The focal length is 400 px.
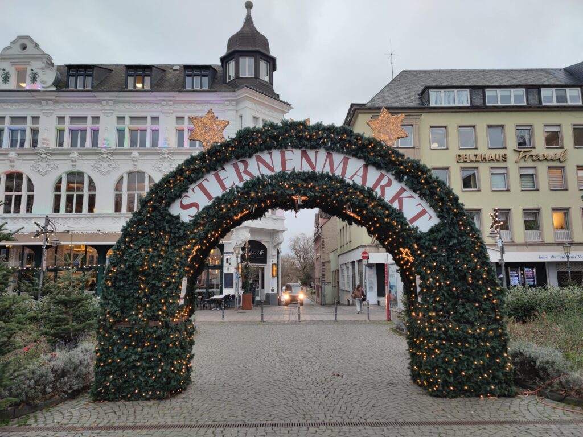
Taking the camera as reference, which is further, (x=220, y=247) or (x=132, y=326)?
(x=220, y=247)

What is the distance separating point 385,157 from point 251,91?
1936 centimetres

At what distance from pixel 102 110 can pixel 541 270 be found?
31260 millimetres

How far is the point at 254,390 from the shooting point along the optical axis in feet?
24.1

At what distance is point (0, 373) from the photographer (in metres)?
5.16

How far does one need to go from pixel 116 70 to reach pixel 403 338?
26.2 meters

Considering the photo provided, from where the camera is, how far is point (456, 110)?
92.6 feet

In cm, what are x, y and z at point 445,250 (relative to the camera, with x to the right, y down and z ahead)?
(270, 56, 704)

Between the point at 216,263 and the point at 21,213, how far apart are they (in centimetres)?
1208

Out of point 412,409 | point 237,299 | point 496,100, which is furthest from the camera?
point 496,100

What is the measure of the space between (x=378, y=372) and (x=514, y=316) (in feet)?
21.2

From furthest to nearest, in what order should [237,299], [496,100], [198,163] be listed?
[496,100] > [237,299] > [198,163]

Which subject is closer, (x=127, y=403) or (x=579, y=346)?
(x=127, y=403)

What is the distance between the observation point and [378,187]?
24.2ft

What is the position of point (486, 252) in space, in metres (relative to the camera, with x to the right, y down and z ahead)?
(3.45, 0.60, 7.11)

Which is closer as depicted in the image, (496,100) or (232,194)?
(232,194)

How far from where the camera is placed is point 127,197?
80.6 feet

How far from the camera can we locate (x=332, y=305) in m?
35.2

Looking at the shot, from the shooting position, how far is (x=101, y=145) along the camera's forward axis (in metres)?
24.8

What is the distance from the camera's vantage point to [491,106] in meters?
28.5

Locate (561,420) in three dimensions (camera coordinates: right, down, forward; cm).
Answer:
(384, 287, 570)

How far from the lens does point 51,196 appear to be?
24531 millimetres

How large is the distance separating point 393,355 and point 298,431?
5.48 m
